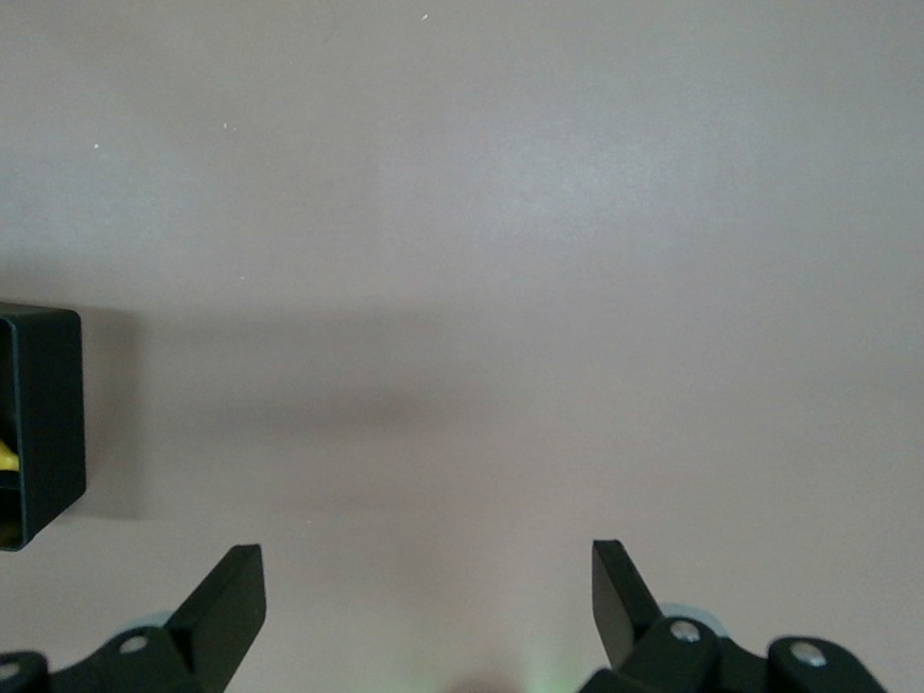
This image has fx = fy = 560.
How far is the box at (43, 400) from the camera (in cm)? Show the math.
Physical span: about 22.9 cm
Edges: (43, 306), (43, 529)
Span in the image = 529 - 306 = 223 px
Depth = focal length * physical span / span in the image = 560 * 22.9 / 223 = 57.5 cm
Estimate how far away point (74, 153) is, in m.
0.58
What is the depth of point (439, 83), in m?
0.56
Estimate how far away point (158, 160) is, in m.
0.58
